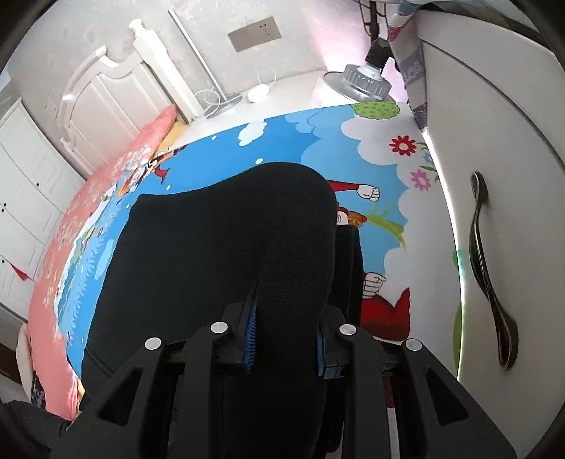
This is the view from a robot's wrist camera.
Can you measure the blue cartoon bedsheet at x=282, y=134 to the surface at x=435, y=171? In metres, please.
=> The distance is about 0.235 metres.
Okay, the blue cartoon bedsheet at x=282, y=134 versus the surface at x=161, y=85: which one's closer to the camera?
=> The blue cartoon bedsheet at x=282, y=134 is nearer.
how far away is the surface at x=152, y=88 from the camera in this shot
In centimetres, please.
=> The camera is 64.8 centimetres from the surface at x=152, y=88.
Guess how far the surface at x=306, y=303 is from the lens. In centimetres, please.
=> Looks like 9.4 centimetres.
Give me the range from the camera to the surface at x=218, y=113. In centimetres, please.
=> The camera is 61.2 centimetres from the surface at x=218, y=113.
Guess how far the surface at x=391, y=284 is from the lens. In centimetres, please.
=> Roughly 15.5 centimetres.
